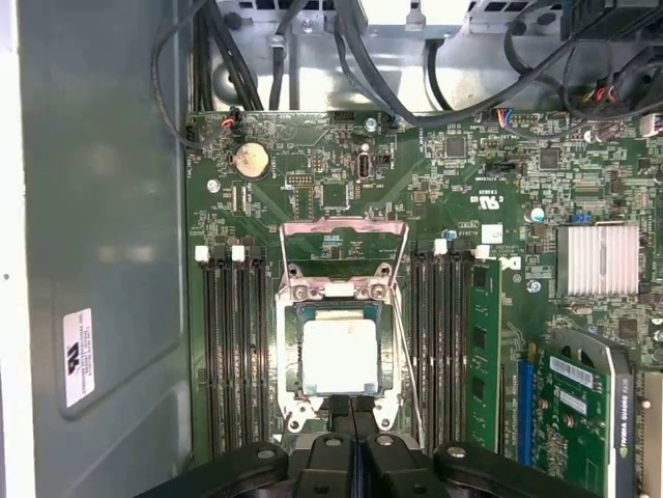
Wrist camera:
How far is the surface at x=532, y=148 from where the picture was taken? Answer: roughly 250 mm
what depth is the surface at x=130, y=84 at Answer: roughly 176 mm
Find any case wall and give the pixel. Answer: x=97, y=229
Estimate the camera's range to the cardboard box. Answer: I can't tell, because I don't see any cardboard box.
